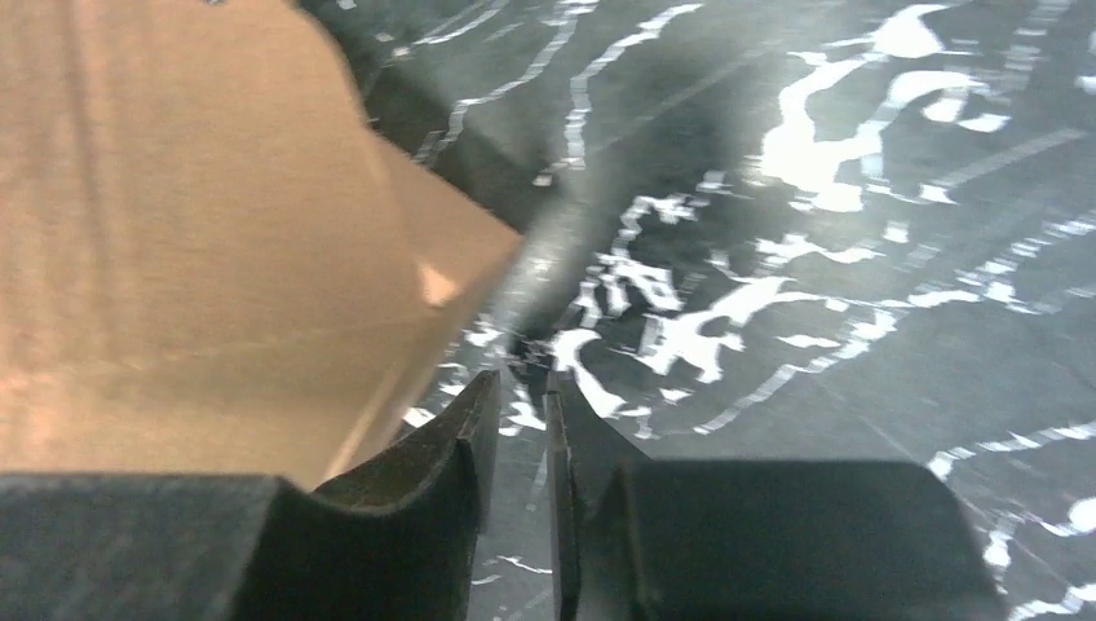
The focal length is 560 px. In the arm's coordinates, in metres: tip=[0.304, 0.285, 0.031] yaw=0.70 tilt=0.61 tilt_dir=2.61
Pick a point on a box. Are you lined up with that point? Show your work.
Box: pixel (248, 268)
Where the gripper would land if lowered straight down: (531, 364)
Error right in the picture ≈ -0.017 m
Error up in the picture ≈ 0.045 m
Picture right, in the arm's axes = (cos(yaw), sin(yaw)) = (cos(0.70), sin(0.70)) = (0.765, 0.644)
Picture up, in the arm's axes = (-sin(yaw), cos(yaw)) = (-0.644, 0.765)
Move = error right * picture right + error up * picture up = -0.017 * (0.765, 0.644) + 0.045 * (-0.644, 0.765) = (-0.042, 0.023) m
Goal = tip + move = (0.304, 0.285) + (-0.042, 0.023) = (0.262, 0.308) m
Distance to move = sqrt((-0.042)^2 + 0.023^2) = 0.048 m
Lined up (within 0.02 m)? 0.048 >= 0.02, so no
